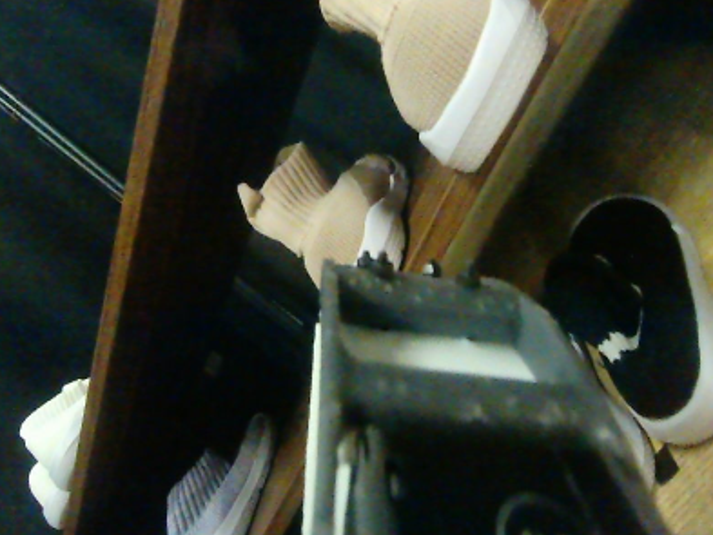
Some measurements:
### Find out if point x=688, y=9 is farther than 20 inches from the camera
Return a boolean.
False

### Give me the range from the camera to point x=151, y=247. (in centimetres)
Roughly 27.3 centimetres from the viewpoint.

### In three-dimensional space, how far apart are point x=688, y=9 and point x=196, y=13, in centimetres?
27.0 centimetres

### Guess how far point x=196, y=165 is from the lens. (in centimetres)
It's about 26.9 centimetres away.

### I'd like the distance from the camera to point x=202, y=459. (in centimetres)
40.8 centimetres from the camera.

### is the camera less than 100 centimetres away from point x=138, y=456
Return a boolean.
True

